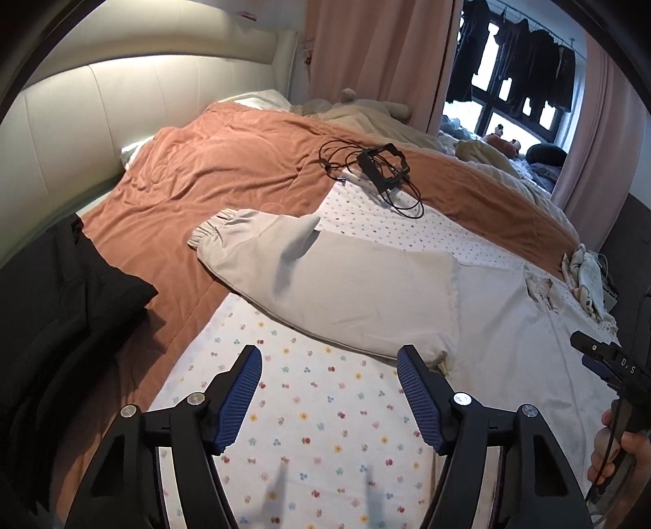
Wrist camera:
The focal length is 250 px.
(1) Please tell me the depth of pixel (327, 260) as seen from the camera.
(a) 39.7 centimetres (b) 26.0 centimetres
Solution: (a) 39.7 centimetres
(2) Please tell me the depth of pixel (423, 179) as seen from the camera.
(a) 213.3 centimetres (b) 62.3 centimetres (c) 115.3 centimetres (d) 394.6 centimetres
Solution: (b) 62.3 centimetres
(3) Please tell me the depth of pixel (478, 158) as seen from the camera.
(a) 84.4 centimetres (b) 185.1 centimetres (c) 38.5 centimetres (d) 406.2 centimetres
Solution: (a) 84.4 centimetres
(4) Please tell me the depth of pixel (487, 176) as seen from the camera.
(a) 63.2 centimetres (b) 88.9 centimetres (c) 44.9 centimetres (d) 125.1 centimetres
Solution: (a) 63.2 centimetres
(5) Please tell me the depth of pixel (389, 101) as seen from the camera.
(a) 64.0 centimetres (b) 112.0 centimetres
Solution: (b) 112.0 centimetres
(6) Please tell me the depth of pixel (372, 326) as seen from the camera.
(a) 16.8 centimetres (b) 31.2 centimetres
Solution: (b) 31.2 centimetres
